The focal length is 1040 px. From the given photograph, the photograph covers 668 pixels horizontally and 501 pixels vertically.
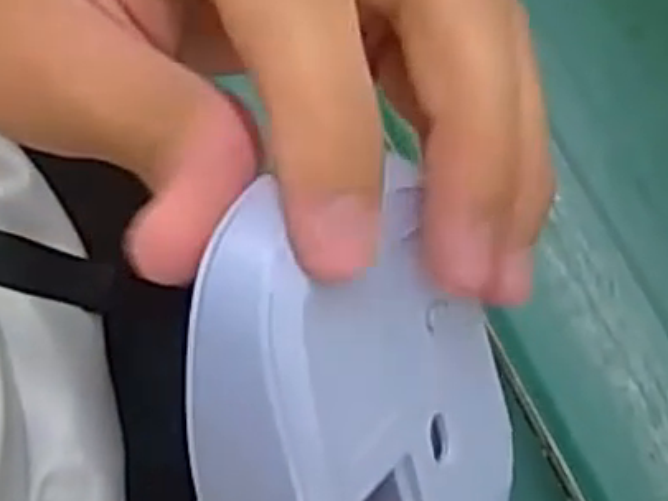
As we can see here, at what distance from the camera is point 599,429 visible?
33.0 centimetres

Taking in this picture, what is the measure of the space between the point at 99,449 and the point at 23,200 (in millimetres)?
114

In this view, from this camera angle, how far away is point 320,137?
145mm

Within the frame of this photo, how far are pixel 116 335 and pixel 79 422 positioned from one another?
4.0cm

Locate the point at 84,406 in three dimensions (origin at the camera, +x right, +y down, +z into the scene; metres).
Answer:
(-0.102, 0.065, 0.454)

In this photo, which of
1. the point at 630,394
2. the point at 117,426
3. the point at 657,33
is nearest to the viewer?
the point at 630,394

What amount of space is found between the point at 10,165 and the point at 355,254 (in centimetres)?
36.3

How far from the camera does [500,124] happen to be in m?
0.160

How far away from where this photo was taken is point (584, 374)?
0.334 m

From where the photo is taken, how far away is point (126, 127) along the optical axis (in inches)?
6.90

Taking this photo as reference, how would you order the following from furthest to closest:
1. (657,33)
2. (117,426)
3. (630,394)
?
(117,426), (657,33), (630,394)

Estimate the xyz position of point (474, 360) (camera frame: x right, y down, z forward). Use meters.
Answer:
(0.026, 0.020, 0.192)

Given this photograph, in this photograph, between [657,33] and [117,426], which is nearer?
[657,33]

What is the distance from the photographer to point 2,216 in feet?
1.556

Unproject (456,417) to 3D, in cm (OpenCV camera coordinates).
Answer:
(2.2, 3.0, 18.6)

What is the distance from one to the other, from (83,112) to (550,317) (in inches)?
7.85

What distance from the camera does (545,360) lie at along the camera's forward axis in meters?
0.336

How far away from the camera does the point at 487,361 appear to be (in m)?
0.195

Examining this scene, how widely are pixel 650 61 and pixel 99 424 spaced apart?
0.269m

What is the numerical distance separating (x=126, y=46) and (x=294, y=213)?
0.178 ft

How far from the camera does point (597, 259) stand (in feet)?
1.136
